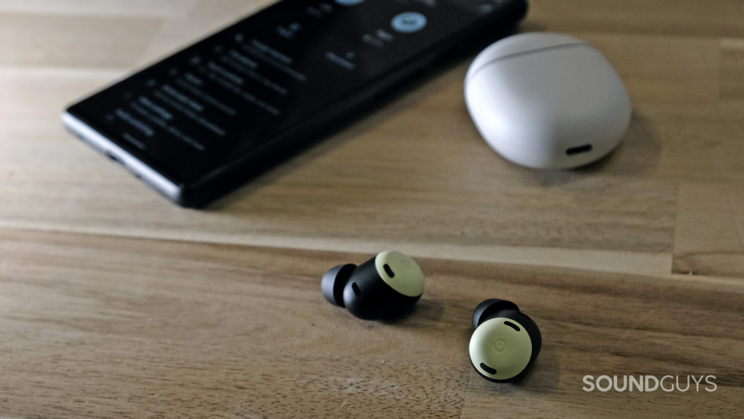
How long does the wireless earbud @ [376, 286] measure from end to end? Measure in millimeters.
About 28 mm.

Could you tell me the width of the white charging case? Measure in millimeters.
About 54 mm.

